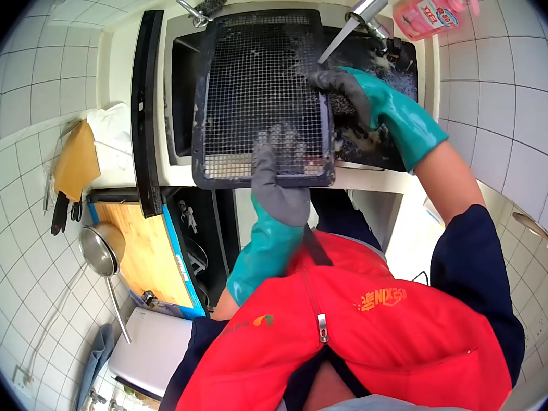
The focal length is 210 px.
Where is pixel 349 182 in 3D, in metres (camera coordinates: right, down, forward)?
(0.199, -0.061, 0.535)

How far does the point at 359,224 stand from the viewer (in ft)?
2.279

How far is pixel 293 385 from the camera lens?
126 mm

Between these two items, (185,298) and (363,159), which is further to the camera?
(185,298)

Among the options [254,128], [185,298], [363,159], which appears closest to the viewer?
[254,128]

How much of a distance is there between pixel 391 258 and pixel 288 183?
0.535 m

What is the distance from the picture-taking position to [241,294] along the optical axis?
34.0 centimetres

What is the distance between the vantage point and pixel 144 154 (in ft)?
1.520

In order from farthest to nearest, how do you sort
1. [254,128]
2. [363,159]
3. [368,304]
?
[363,159], [254,128], [368,304]

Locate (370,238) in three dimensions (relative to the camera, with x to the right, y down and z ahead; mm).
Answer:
(296, 102, 596)

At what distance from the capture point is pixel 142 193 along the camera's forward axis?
1.601ft

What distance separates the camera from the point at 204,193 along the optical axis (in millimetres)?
934

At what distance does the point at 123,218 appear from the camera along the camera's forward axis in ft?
1.836

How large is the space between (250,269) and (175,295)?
1.794ft

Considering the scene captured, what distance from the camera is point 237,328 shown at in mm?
217

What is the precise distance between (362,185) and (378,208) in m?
0.379

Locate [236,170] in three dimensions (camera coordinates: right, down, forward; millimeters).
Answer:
(-68, -63, 375)

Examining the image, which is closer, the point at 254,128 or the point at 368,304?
the point at 368,304

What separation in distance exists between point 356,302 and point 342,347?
72 millimetres

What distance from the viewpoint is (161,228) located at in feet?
1.845

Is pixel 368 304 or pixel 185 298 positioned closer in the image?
pixel 368 304

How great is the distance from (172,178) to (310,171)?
404mm

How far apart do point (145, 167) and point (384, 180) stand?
64.0 cm
